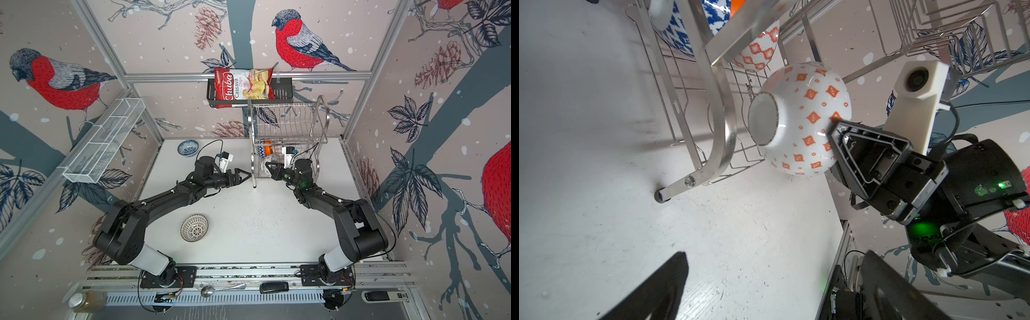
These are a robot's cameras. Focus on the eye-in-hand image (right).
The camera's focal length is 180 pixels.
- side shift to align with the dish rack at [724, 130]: left: 3.2 cm
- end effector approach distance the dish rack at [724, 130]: 5.8 cm
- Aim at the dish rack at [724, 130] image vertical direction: up
